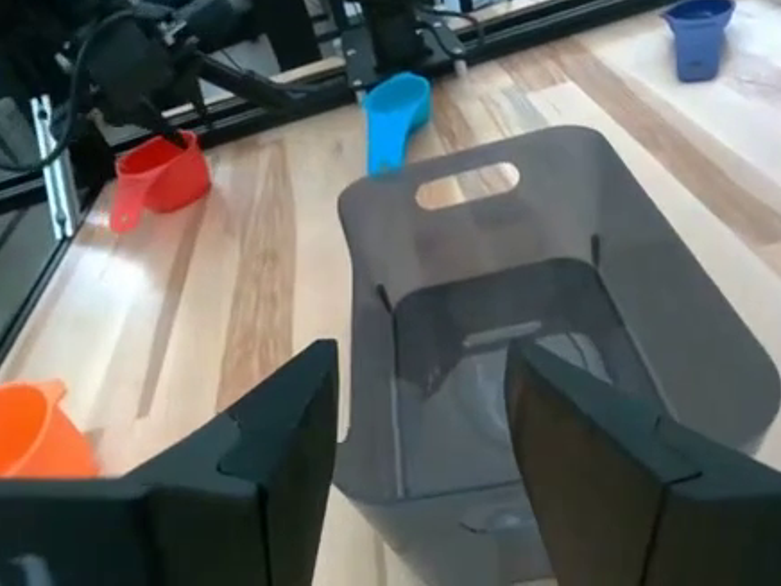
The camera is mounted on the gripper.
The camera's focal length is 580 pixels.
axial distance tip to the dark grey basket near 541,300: 7.9 inches
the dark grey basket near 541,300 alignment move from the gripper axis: right 3.3 inches, down 2.9 inches
